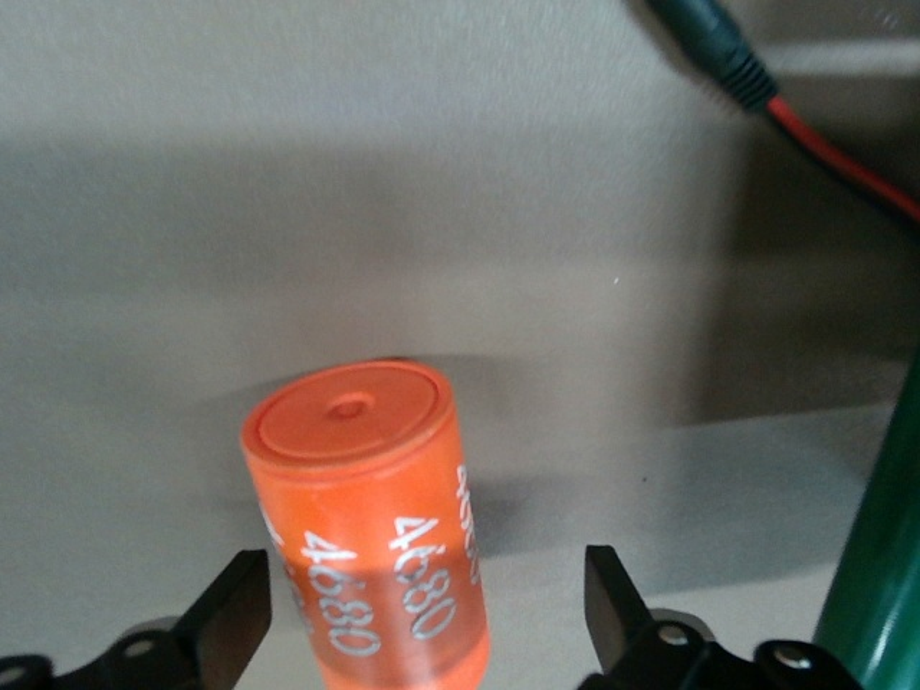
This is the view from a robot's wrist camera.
1. To get my fingers lined up with the yellow-orange cap near x=352, y=452, which way and how far do I move sideways? Round it.
Left 1 cm
